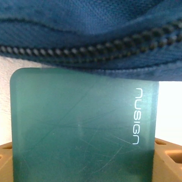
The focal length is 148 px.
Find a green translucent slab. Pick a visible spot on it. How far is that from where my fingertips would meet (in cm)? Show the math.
Where the fingertips would meet: pixel (81, 143), depth ~ 9.4 cm
Green translucent slab: pixel (81, 129), depth ~ 6.5 cm
Ahead = object depth - fingertip depth = 6.5 - 9.4 = -2.9 cm
Right of the fingertips ~ 0.0 cm
Down from the fingertips ~ -1.7 cm
Total distance = sqrt(ahead**2 + right**2 + down**2) = sqrt((-2.9)**2 + 0.0**2 + (-1.7)**2) = 3.4 cm
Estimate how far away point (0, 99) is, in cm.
9.4
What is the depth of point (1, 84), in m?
0.093
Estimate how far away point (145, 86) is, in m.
0.063
